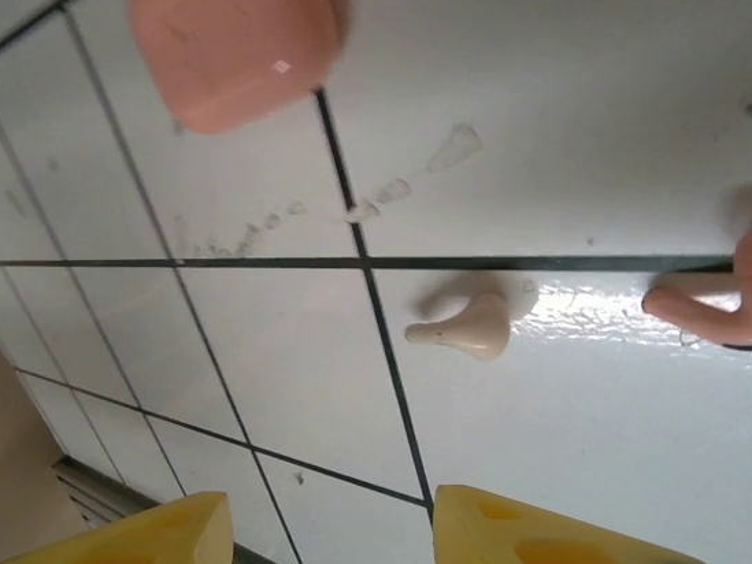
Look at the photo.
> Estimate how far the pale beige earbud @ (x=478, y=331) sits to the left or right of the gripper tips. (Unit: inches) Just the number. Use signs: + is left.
-1.5
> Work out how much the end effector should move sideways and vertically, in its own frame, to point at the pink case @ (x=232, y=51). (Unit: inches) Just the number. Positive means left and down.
0.9, -2.8
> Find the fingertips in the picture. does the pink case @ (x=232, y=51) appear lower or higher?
higher
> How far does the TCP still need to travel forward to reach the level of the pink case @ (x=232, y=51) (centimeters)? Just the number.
7.6
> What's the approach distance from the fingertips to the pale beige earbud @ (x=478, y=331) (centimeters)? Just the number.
5.2
